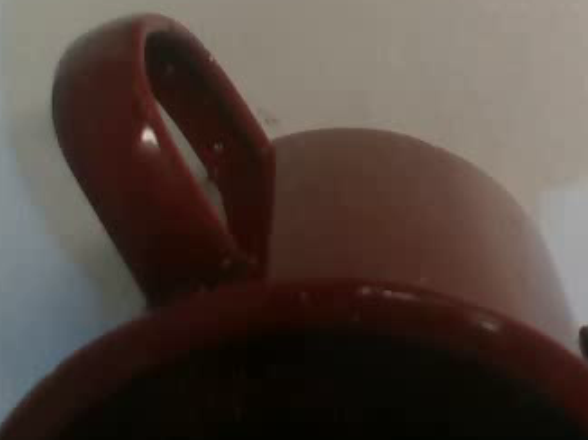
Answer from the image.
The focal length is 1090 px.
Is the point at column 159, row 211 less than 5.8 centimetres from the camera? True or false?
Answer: false
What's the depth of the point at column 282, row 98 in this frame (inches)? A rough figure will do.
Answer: 10 inches
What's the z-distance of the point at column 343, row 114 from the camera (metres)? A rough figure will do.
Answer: 0.24 metres
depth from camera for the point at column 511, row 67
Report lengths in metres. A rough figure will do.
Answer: 0.24 metres
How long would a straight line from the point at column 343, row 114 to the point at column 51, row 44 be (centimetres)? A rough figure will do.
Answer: 7 centimetres
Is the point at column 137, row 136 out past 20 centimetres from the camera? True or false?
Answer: false
